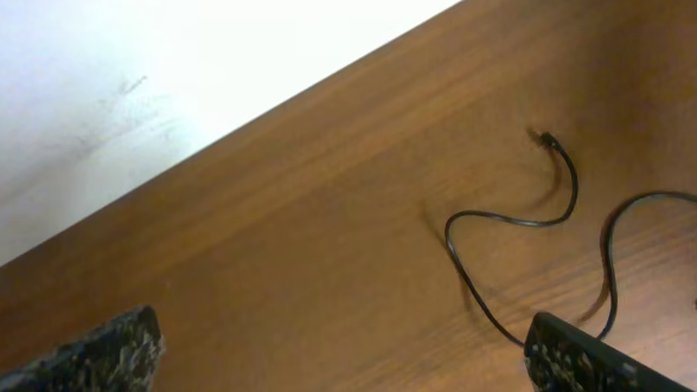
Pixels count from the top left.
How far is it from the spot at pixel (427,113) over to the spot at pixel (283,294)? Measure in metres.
Approximately 0.313 metres.
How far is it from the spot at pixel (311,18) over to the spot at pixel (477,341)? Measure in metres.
Approximately 0.432 metres.
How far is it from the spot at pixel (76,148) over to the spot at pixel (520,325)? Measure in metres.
Approximately 0.585 metres.
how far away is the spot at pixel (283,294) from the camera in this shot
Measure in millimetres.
Looks like 513 millimetres.
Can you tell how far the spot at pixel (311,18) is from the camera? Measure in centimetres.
Maybe 46.8 centimetres.
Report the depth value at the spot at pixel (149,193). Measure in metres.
Somewhere near 0.610 metres.
